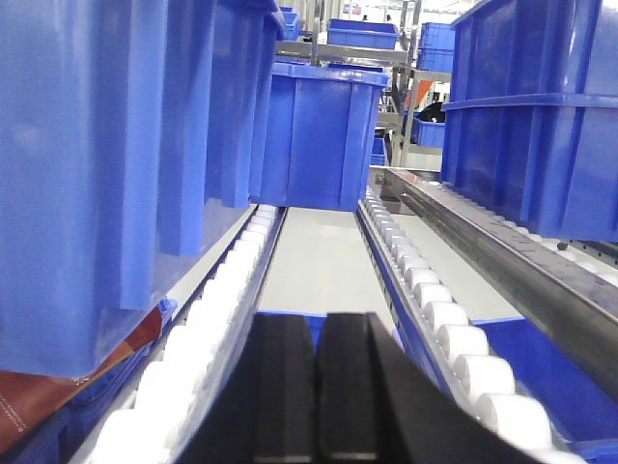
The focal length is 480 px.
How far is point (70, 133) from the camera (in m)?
0.167
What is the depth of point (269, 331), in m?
0.103
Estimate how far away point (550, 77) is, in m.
0.594
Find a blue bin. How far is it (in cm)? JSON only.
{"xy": [323, 115], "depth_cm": 62.1}
